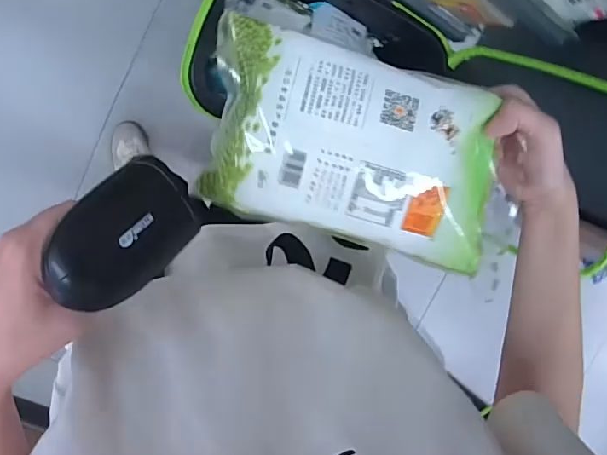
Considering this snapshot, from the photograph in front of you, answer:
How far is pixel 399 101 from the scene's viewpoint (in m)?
0.340

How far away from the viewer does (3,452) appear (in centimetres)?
28.0

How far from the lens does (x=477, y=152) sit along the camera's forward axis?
37.4 cm

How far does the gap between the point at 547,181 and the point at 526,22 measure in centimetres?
62.2

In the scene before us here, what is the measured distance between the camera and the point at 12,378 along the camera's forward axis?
0.902 ft

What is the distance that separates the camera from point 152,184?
0.299 meters

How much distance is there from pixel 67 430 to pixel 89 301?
0.261 ft

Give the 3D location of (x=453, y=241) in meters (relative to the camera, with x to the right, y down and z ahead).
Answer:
(0.109, 0.009, 0.368)

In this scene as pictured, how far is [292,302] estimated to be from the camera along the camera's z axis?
0.370 metres

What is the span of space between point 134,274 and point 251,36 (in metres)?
0.180

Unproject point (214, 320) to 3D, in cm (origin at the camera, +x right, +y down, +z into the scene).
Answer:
(-6.2, 6.5, 35.7)

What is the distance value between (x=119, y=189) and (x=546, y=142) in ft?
0.989

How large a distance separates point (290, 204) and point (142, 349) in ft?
0.460

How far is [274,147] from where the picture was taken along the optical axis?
1.122 ft

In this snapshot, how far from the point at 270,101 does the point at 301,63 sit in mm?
34

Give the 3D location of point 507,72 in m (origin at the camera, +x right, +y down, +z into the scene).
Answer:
(0.485, -0.361, 1.115)

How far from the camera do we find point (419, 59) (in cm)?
114.0

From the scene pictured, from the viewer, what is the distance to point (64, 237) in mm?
271

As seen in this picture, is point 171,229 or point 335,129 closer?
point 171,229
